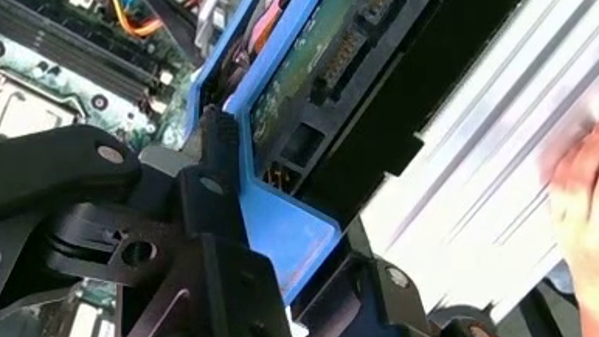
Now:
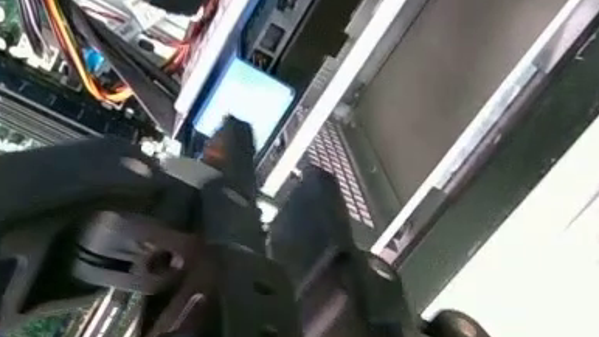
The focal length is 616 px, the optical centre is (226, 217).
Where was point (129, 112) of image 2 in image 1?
[151, 48]
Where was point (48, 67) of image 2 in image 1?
[87, 6]
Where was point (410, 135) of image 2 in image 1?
hidden
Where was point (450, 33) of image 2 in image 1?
out of view
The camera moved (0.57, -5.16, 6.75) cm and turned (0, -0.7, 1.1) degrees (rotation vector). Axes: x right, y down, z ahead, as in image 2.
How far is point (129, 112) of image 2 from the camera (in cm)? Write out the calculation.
Match in image 1: (151, 48)
Lens distortion: small
Without the rotation = (151, 48) rotated by (0, 0.7, -1.1) degrees = (155, 50)
Parallax in y = 50 - 112 = -62 px
Pixels from centre = 50 - 217 = -167 px
Depth = (focal length * move down - pixels from centre * move ahead) / parallax = (616 * (-5.16) - (-167) * 6.75) / (-62) = (-3178.56 - (-1127.25)) / (-62) = -2051.31 / (-62) = 33.1 cm
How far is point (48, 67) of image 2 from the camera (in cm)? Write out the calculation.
Match in image 1: (87, 6)
Lens distortion: small
Without the rotation = (87, 6) rotated by (0, 0.7, -1.1) degrees = (91, 9)
Parallax in y = 9 - 67 = -58 px
Pixels from centre = 9 - 217 = -208 px
Depth = (focal length * move down - pixels from centre * move ahead) / parallax = (616 * (-5.16) - (-208) * 6.75) / (-58) = (-3178.56 - (-1404)) / (-58) = -1774.56 / (-58) = 30.6 cm
